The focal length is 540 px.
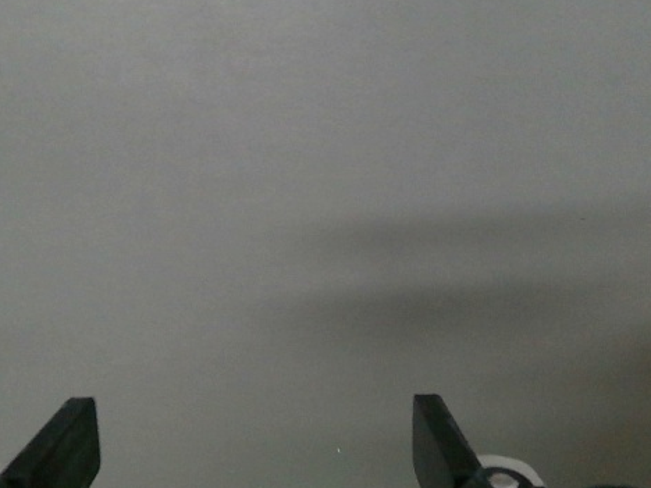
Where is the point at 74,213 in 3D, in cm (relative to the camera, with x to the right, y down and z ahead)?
(-24.9, -3.0, 51.7)

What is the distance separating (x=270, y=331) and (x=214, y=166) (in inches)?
7.03

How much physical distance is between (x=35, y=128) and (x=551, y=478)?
650mm

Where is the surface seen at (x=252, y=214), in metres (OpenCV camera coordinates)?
(-0.072, -0.029, 0.522)

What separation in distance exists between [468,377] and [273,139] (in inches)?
12.47

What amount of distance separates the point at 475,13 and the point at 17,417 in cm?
62.7

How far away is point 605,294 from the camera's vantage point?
0.552 m

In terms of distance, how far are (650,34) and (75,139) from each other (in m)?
0.529

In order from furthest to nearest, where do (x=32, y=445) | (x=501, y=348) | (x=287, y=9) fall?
(x=501, y=348), (x=287, y=9), (x=32, y=445)

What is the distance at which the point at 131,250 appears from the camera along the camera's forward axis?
529 mm

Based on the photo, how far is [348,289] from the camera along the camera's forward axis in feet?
1.792

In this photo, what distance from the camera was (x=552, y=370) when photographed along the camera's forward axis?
0.576m

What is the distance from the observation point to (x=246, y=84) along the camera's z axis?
1.595 ft

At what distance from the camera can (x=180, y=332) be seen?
556 millimetres

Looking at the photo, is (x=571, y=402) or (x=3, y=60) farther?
(x=571, y=402)

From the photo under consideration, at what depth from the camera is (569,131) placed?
1.659ft

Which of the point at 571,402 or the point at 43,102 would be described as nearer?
the point at 43,102

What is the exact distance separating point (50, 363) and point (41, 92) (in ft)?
0.932

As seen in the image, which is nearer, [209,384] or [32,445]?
[32,445]

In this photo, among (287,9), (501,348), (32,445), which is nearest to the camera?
(32,445)

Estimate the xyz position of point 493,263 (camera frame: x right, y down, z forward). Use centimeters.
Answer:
(16.3, 1.9, 54.1)

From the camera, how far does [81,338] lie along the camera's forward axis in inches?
21.89

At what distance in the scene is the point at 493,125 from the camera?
0.502 metres
